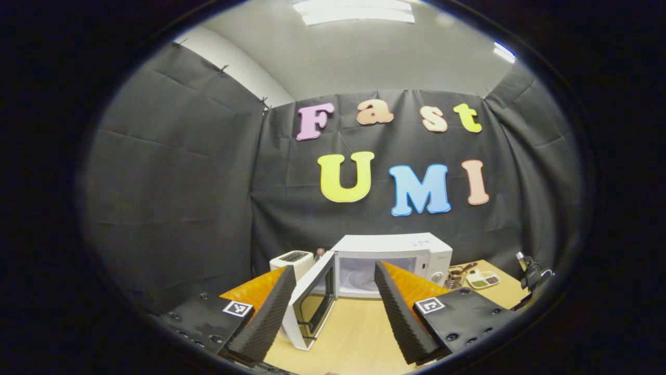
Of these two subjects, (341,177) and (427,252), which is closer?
(427,252)

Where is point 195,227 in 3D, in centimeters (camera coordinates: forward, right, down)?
(65.3, -74.9, 22.4)

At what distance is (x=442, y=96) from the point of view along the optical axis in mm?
903

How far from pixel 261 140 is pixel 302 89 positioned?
6.284 ft

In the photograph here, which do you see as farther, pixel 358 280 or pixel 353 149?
pixel 353 149

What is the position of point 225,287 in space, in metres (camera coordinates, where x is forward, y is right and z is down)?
(0.705, -0.678, 0.690)

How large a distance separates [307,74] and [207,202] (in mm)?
2511

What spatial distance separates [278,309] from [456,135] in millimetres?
1292

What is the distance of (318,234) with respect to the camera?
95.2 centimetres

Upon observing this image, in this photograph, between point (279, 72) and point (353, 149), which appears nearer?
point (353, 149)

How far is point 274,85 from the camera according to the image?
2077mm

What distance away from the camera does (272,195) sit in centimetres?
106.0

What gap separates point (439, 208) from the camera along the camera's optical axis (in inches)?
32.37

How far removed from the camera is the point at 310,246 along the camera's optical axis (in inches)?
37.46

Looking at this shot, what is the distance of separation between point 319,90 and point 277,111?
160.1cm

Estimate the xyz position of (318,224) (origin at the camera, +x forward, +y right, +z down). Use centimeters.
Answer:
(96.2, -8.5, 22.3)

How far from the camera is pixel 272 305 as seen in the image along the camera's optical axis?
7.6 cm

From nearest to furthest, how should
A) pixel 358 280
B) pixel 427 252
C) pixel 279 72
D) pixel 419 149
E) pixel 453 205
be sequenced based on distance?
pixel 427 252 → pixel 358 280 → pixel 453 205 → pixel 419 149 → pixel 279 72

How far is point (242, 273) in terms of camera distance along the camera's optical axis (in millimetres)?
869

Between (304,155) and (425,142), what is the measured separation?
2.645 ft

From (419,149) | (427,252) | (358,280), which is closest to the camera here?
(427,252)

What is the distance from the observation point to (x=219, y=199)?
838 millimetres

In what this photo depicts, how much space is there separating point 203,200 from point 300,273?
692 mm
